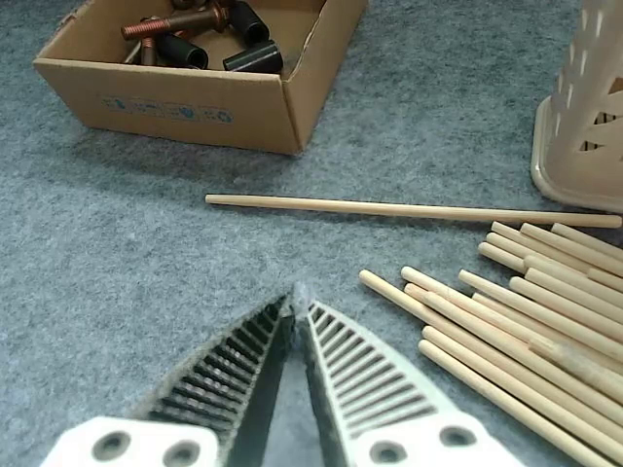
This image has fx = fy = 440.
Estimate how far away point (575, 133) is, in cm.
17.7
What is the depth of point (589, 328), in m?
0.168
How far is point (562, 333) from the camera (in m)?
0.170
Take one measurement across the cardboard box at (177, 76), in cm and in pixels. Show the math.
True span ~ 16.7 cm
Opposite edges: (43, 76), (334, 76)
Apparent span = 334 - 43 = 291 px
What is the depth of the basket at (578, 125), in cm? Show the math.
True span ~ 7.5 cm
Opposite edges: (577, 30), (577, 204)
Apparent span = 204 - 30 = 174 px
Depth = focal length * true span / apparent span = 440 * 7.5 / 174 = 19.0 cm
